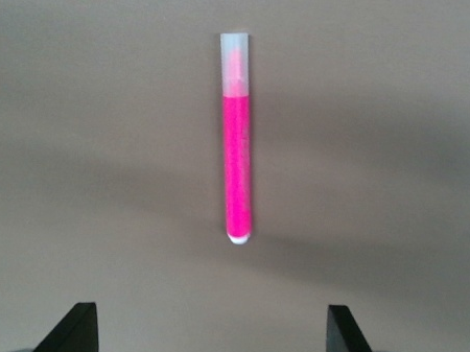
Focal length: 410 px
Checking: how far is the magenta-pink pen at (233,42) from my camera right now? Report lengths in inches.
I'd say 9 in.
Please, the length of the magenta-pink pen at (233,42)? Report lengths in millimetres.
I'd put the magenta-pink pen at (233,42) at 131 mm.
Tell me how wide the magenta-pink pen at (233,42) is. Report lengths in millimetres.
Around 16 mm, I'd say.
